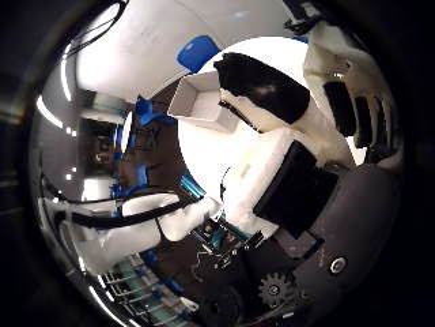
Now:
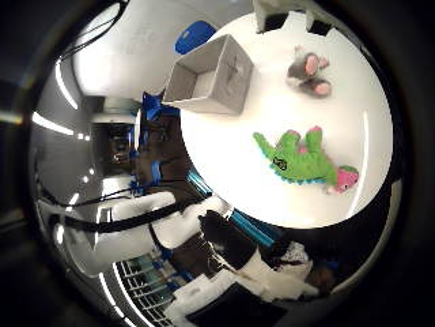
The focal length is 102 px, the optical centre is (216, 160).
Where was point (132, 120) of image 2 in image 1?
[120, 121]
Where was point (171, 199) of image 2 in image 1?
[175, 198]
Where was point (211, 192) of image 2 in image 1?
[203, 196]
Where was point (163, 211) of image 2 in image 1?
[170, 208]
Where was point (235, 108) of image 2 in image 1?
[230, 128]
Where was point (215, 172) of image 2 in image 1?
[209, 177]
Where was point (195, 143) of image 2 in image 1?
[191, 152]
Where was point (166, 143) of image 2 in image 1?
[153, 149]
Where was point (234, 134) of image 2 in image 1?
[227, 148]
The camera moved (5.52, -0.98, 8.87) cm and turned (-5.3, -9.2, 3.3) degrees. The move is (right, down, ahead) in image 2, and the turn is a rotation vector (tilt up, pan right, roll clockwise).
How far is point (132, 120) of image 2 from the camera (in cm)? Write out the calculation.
Same point in image 1: (120, 121)
Lens distortion: too large to triangulate
Estimated depth ≈ 457.3 cm
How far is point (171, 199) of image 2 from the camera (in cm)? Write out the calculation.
Same point in image 1: (175, 198)
Lens distortion: small
Corrected for the turn = (175, 198) rotated by (5.3, 9.2, -3.3) degrees = (196, 188)
Shift in x = 196 - 171 = 25 px
Pixels from centre = 196 - 216 = -20 px
Depth = (focal length * move right - pixels from centre * move ahead) / shift = (102 * 5.52 - (-20) * 8.87) / 25 = (563.04 - (-177.4)) / 25 = 740.44 / 25 = 29.6 cm
